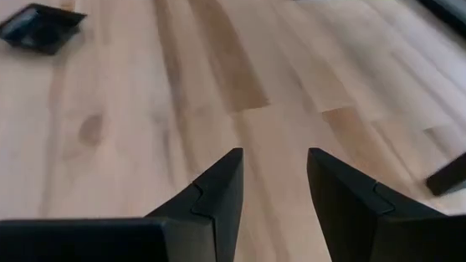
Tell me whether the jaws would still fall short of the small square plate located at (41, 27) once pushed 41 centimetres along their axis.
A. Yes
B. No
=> B
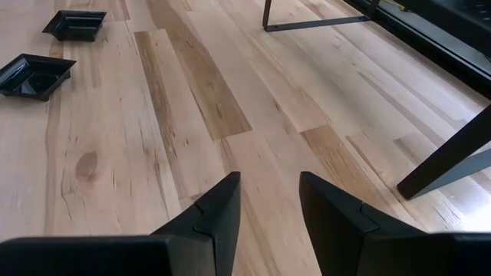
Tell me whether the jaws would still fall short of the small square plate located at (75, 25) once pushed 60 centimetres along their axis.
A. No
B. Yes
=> A
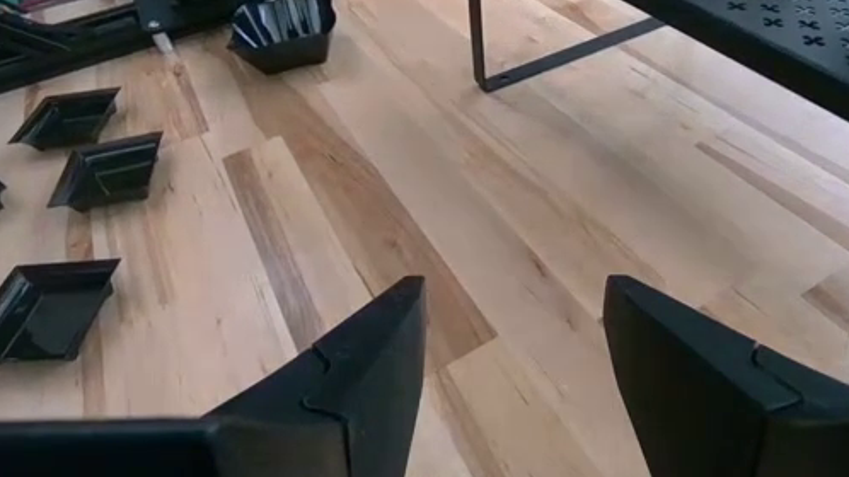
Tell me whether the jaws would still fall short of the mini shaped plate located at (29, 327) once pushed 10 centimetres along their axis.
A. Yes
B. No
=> A
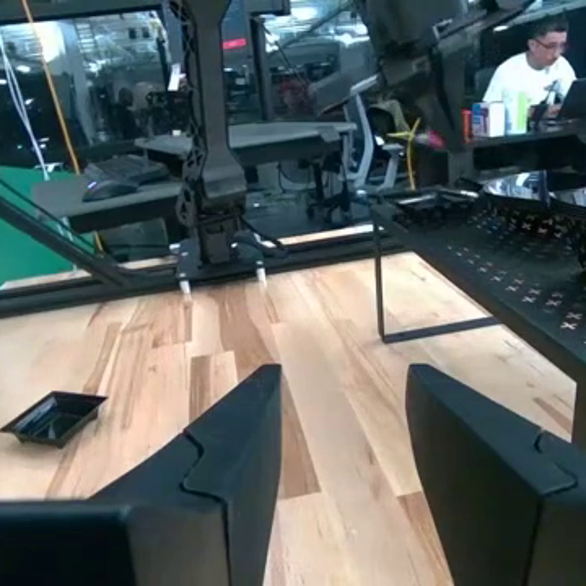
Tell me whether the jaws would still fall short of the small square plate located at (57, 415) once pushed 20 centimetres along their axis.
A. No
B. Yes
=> B
